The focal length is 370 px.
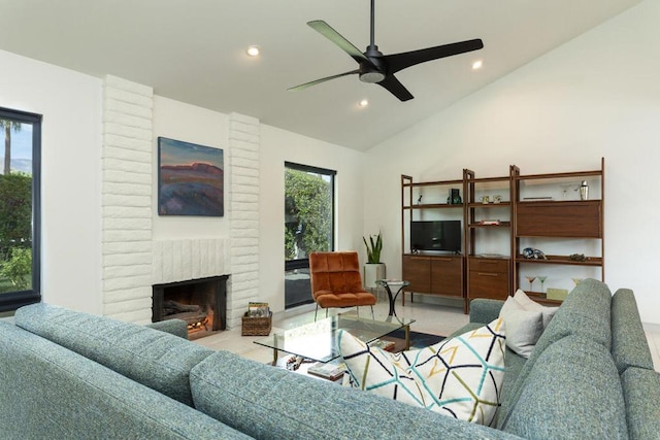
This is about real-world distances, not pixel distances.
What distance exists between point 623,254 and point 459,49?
3626 mm

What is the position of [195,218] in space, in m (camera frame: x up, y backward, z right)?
(0.01, -3.90, -1.42)

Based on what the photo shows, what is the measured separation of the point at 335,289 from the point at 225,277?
1399mm

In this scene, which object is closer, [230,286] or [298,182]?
[230,286]

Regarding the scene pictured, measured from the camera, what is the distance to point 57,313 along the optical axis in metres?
1.50

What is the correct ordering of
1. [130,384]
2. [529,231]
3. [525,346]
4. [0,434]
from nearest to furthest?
[130,384]
[0,434]
[525,346]
[529,231]

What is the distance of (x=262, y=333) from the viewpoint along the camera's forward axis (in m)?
3.97

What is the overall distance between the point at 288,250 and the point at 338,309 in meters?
1.06

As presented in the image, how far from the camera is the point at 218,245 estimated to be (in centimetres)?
405

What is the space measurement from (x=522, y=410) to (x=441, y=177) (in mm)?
5146

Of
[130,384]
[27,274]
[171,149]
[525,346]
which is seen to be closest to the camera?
[130,384]

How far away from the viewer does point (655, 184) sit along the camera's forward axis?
416 centimetres

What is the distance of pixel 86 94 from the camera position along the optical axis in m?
3.09

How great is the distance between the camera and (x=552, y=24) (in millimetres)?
4125

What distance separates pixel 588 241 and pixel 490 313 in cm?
279

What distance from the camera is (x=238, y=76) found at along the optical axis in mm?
3598

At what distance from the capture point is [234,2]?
272cm

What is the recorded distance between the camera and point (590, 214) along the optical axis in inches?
168

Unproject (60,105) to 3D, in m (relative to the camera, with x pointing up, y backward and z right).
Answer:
(0.91, -2.96, -2.15)

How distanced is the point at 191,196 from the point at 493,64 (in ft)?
13.0

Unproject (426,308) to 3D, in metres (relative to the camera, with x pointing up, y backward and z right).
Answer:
(-1.29, -5.38, 1.40)

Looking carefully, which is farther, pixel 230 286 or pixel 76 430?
pixel 230 286

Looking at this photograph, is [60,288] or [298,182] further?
[298,182]
